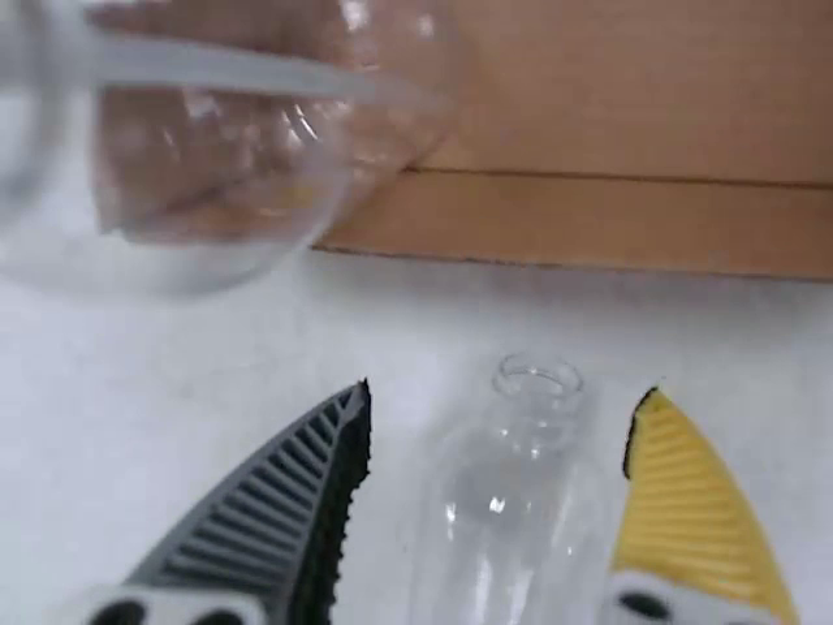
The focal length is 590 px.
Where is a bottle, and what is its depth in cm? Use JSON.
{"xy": [508, 552], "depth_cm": 17.3}
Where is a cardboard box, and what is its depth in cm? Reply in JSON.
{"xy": [634, 133], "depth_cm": 13.3}
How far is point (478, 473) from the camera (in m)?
0.165
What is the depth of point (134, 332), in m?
0.165
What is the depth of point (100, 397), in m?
0.175
